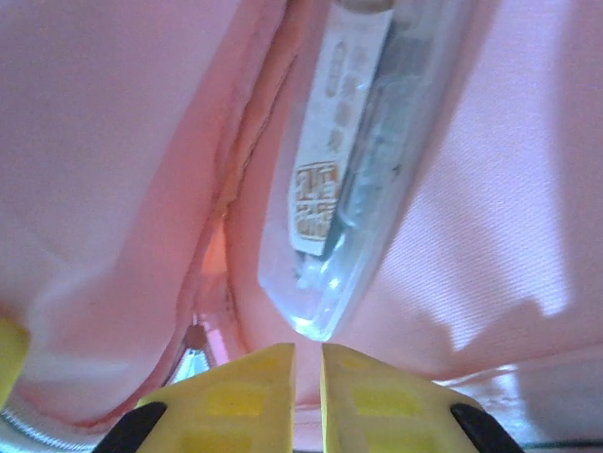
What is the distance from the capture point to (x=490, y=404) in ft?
0.297

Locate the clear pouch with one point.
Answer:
(348, 176)

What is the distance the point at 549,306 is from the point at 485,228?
2.2cm

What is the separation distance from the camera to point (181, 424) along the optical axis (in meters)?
0.059

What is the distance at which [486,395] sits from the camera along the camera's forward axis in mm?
92

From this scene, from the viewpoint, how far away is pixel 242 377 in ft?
0.242

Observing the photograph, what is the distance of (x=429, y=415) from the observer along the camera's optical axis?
61mm

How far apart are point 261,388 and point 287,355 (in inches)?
0.53

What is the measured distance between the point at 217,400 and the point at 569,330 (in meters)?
0.076

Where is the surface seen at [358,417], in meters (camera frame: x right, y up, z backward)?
(0.009, -0.030, -0.061)

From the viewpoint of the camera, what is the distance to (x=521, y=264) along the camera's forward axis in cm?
8.8

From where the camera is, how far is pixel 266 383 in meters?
0.072

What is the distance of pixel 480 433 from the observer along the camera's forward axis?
0.185 ft

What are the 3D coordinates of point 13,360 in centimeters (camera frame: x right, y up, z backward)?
(-5.6, -2.6, -7.4)

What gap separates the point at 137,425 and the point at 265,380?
0.92 inches
